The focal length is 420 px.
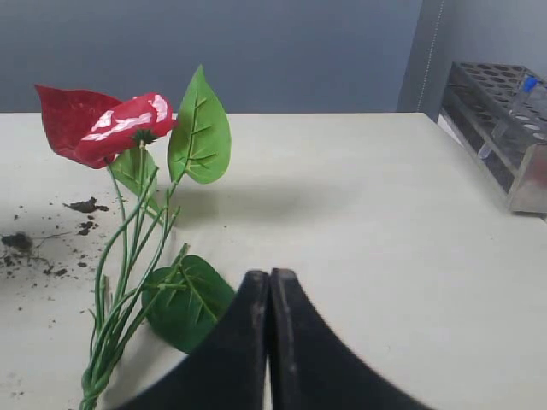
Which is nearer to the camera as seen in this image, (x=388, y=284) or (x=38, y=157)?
(x=388, y=284)

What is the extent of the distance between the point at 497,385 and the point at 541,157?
25.7 cm

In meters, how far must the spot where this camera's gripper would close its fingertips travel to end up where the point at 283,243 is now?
0.316

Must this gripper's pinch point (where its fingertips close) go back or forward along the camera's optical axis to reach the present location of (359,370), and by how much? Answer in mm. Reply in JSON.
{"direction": "back", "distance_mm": 50}

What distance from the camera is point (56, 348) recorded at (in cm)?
32.1

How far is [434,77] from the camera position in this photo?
1.084 m

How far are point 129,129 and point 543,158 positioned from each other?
0.432 metres

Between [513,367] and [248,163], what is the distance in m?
0.370

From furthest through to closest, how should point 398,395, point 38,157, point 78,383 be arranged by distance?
point 38,157 → point 78,383 → point 398,395

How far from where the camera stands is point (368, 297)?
1.241 feet

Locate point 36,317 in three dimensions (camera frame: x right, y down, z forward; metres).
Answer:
(-0.192, 0.105, 0.345)

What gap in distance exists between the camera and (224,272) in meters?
0.396

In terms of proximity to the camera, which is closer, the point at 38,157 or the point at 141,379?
the point at 141,379

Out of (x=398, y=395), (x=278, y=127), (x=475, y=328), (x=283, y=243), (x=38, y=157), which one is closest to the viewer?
(x=398, y=395)

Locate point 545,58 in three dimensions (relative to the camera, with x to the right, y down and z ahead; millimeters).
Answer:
(499, -236, 775)

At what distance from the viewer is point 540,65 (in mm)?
786

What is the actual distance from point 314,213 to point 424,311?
6.39 inches

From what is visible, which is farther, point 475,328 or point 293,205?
point 293,205

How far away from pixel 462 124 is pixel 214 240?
0.430m

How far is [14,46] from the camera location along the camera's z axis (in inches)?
33.75

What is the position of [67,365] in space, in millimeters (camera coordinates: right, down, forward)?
(-150, 130, 311)

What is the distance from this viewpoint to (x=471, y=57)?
958 mm

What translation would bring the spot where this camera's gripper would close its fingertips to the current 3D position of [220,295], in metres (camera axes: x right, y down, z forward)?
(-0.043, 0.058, 0.232)

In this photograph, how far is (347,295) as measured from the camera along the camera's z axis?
379mm

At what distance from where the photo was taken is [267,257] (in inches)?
16.40

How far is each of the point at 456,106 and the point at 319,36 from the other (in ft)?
1.341

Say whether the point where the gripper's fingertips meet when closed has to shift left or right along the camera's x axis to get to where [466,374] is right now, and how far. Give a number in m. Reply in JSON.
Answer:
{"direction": "right", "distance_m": 0.146}
